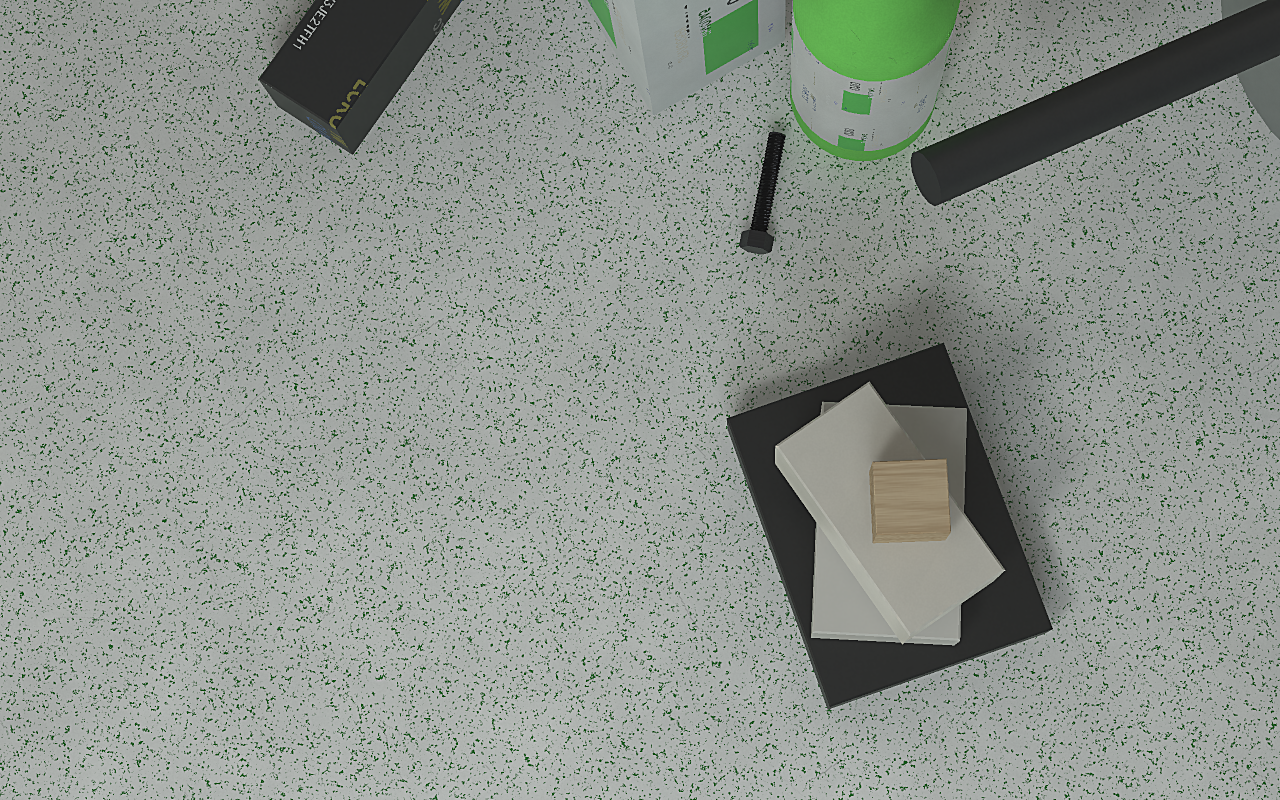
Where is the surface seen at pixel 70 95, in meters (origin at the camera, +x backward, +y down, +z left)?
(-0.949, -0.137, 0.257)

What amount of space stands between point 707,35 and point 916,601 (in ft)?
0.835

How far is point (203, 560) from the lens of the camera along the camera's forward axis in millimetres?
907

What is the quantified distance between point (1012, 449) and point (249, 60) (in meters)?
0.380

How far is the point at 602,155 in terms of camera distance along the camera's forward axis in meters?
0.929

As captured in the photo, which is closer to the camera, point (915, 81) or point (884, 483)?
point (884, 483)

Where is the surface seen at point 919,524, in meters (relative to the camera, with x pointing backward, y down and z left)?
(-0.760, 0.045, -0.101)

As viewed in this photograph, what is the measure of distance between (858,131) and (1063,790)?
0.286 meters

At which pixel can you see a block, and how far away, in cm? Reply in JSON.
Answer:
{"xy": [909, 501], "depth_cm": 76.2}

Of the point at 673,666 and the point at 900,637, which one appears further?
the point at 673,666

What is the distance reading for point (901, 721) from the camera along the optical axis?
2.876 ft

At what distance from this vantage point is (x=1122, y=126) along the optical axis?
91.7 cm

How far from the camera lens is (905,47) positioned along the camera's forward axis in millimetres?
795

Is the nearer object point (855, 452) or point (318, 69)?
point (855, 452)

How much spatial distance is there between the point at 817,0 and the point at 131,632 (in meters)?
0.394

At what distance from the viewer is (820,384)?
2.968 ft

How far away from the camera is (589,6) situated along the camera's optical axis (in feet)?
3.061

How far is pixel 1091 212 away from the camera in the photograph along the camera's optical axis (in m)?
0.911
